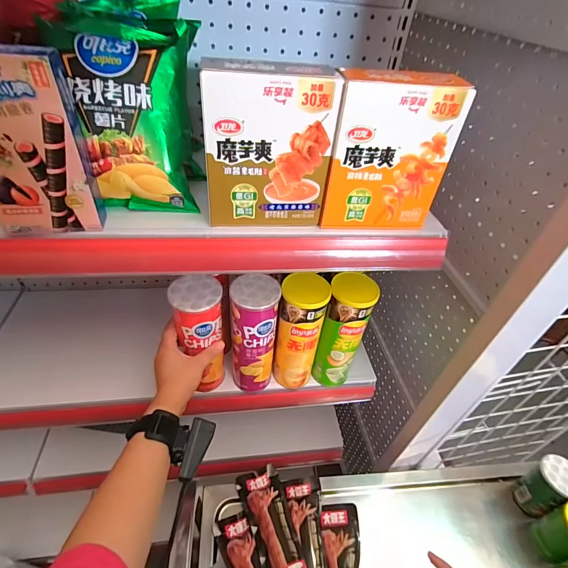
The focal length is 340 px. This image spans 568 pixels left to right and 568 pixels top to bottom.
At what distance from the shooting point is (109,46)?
0.309 m

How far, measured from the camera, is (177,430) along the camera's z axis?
16.42 inches

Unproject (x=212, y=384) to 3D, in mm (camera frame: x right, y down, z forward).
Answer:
(-123, 172, 586)

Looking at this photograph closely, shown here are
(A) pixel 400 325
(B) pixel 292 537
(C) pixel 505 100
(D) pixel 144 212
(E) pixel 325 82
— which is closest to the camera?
(E) pixel 325 82

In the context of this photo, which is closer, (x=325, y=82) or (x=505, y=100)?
(x=325, y=82)

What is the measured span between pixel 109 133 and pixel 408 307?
0.585m

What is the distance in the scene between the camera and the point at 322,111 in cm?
30.8

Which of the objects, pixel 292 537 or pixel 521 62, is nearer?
pixel 521 62

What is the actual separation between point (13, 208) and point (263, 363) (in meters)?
0.379

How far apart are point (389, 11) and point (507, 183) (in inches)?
11.66

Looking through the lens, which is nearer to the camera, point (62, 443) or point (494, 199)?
point (494, 199)

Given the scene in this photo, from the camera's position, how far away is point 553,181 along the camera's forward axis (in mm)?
382

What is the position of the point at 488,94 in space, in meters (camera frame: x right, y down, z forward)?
(0.273, -0.253, 0.455)

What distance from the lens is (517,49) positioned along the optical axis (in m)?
0.412

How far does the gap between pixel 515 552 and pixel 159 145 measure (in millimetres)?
878

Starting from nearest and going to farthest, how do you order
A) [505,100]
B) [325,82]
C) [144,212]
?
[325,82] → [144,212] → [505,100]

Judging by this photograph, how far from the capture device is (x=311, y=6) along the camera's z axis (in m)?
0.470

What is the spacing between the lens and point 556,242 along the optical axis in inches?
12.39

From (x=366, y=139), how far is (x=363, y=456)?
987mm

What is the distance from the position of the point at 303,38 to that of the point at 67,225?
1.365ft

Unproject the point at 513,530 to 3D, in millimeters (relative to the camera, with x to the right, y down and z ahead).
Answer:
(429, 460, 636)

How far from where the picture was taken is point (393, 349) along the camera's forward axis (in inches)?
30.34

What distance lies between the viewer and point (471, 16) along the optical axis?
1.572 ft
